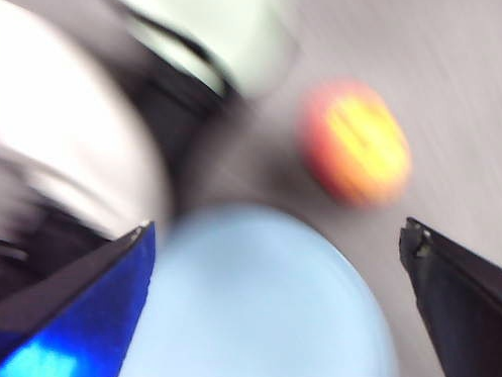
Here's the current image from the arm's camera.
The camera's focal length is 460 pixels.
Q1. Using clock directions with 12 straight ahead, is the apple at (355,143) nearer 9 o'clock or 3 o'clock for someone in front of the camera facing it?
A1. 9 o'clock.

Q2. Judged from the camera's view, is the sentence 'the apple at (355,143) is not on the gripper's left' true or false?
A2. True.

